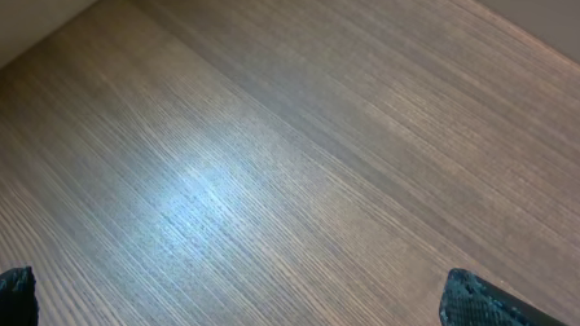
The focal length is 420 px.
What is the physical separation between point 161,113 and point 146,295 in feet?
0.601

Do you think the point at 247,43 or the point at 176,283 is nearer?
the point at 176,283

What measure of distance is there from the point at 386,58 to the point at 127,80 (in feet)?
0.945

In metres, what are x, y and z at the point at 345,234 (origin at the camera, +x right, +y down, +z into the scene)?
(0.049, 0.065, 0.397)

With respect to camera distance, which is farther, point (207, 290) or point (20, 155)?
point (20, 155)

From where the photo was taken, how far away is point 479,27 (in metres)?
0.497

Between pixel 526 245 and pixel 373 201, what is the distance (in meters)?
0.138

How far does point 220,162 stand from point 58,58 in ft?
0.768

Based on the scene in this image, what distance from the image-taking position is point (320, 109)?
0.445m

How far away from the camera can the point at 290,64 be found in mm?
466

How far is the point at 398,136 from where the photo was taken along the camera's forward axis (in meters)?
0.438

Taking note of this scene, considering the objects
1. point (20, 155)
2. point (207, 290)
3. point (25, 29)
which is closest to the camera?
point (207, 290)

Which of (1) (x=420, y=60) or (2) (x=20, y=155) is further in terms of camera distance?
(1) (x=420, y=60)

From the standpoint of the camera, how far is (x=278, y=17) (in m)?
0.490

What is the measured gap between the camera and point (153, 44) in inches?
18.37

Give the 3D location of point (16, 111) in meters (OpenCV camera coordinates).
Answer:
(-0.300, -0.056, 0.427)

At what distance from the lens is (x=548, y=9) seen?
0.463 meters

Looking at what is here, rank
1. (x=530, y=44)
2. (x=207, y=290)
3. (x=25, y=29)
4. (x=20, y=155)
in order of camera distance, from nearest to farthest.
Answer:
(x=207, y=290) → (x=20, y=155) → (x=25, y=29) → (x=530, y=44)

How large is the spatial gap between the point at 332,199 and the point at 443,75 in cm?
19.1

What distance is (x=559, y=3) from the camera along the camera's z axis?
450 millimetres

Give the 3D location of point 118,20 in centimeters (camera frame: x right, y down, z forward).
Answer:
(-20.6, -17.2, 47.8)

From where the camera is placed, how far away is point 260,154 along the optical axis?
0.421 metres

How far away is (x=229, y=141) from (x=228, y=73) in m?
0.084
